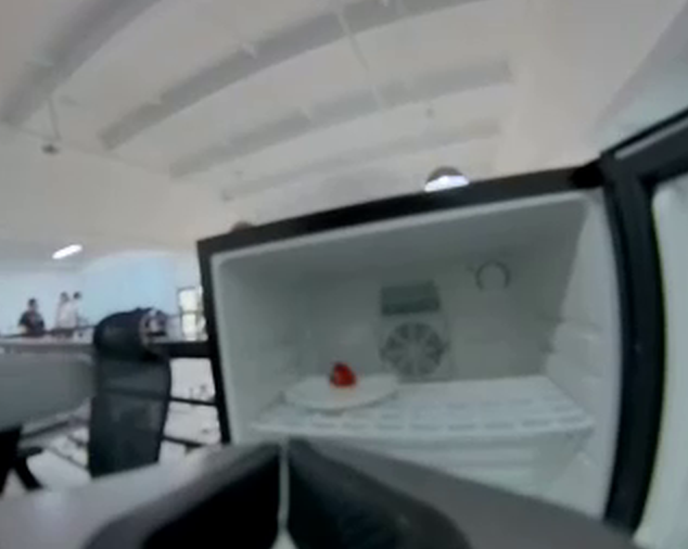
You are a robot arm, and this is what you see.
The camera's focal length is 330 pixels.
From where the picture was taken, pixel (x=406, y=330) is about 474 millimetres away.
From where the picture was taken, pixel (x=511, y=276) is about 441 millimetres away.
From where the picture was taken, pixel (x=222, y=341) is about 327 millimetres away.
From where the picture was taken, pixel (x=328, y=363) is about 489 millimetres away.
